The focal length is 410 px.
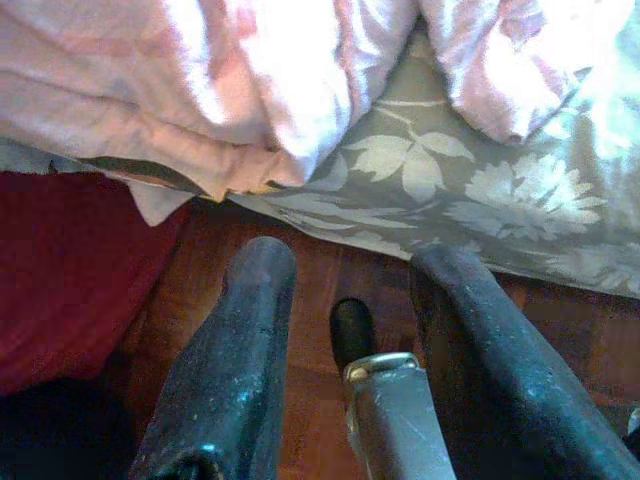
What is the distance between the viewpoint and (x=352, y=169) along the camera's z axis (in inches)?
9.23

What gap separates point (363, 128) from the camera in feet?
0.73

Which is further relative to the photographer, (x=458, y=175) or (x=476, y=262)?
(x=458, y=175)

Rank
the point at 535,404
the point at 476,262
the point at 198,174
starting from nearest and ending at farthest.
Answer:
the point at 535,404
the point at 476,262
the point at 198,174

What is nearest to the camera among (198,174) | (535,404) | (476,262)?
(535,404)

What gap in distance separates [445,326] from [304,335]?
0.59 meters

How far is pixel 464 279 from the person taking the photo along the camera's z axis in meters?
0.08

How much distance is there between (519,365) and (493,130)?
0.541ft

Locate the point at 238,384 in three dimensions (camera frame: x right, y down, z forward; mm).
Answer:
(-12, 20, 55)

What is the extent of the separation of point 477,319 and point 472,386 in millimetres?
11

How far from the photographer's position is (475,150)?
0.742ft

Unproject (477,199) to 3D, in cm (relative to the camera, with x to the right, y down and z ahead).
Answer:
(9.5, -2.4, 24.4)

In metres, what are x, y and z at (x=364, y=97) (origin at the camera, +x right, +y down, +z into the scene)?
(0.020, -0.067, 0.192)

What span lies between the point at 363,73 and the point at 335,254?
490mm

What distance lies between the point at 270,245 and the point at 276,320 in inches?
1.18

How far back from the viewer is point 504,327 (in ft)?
0.21

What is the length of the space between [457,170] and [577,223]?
0.09m

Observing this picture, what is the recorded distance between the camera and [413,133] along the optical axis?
222mm

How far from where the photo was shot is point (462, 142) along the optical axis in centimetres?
22.3

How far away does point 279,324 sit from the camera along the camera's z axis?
7.0cm

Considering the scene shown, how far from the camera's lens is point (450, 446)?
0.08 metres

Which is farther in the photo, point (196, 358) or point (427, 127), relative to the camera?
point (427, 127)

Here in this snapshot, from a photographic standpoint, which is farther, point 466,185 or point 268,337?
point 466,185
